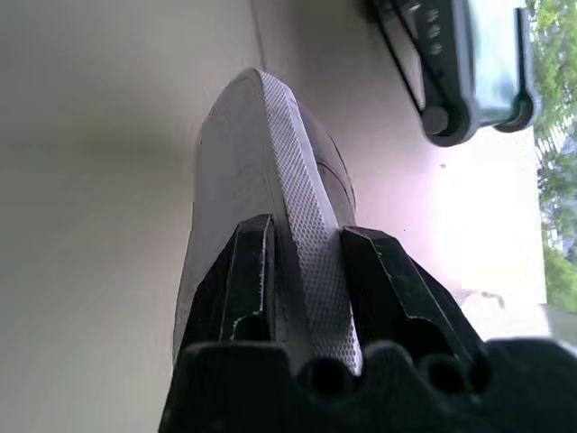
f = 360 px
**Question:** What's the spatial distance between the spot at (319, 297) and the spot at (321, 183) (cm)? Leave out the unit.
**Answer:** 3.7

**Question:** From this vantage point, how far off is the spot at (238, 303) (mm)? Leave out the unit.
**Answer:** 65

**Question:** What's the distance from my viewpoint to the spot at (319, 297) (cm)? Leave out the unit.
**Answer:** 8.4

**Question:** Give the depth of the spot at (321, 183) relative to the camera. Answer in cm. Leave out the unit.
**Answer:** 10.7

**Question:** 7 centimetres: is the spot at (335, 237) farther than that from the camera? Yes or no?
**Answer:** Yes.

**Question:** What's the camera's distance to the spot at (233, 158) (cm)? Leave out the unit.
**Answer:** 12.5

